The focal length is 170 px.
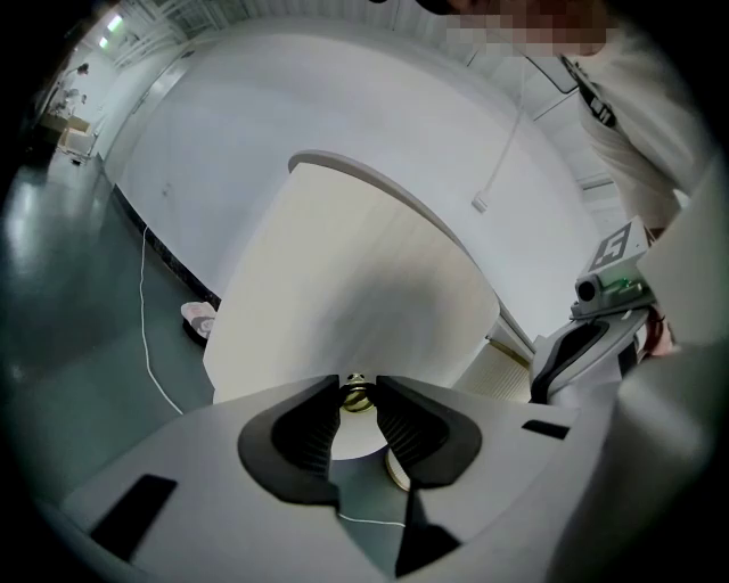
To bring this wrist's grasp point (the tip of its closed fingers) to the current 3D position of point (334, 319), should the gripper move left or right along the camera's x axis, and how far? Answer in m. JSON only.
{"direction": "left", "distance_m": 0.028}

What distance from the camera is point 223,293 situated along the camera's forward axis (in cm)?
78.3

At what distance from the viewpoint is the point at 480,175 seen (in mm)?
771

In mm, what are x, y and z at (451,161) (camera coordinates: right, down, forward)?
(488, -723, 754)

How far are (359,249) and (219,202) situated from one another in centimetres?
109.7

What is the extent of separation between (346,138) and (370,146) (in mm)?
133

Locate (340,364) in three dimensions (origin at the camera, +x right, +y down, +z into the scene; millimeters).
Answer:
(-17, 53, 117)

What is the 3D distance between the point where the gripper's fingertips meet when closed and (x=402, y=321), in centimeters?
3.9

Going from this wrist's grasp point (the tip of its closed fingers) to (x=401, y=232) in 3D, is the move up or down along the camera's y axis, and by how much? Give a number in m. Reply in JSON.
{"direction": "up", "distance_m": 0.094}

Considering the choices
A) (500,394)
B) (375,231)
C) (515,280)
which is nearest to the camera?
(375,231)

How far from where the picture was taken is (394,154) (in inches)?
29.08

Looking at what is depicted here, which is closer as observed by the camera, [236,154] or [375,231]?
[375,231]

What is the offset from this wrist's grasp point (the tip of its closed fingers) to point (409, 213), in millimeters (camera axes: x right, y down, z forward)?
(25, -108, 3)

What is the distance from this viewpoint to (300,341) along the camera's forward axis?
0.117m

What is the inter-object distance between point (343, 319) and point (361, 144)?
3.233 ft

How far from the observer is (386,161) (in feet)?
2.435

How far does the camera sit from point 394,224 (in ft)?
0.372

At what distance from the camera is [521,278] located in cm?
86.3

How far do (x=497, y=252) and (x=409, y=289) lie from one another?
3.444ft

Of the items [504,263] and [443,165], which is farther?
[504,263]

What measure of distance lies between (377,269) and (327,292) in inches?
1.47

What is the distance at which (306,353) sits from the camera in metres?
0.117

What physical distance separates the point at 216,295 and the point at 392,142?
1251mm

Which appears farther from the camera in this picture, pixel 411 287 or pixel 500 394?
pixel 500 394

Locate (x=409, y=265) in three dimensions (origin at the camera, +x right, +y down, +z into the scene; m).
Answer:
(0.032, -0.018, 0.117)

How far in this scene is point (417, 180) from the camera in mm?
763

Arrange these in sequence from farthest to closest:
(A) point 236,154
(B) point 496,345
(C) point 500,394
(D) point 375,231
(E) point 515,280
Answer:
(E) point 515,280, (A) point 236,154, (B) point 496,345, (C) point 500,394, (D) point 375,231
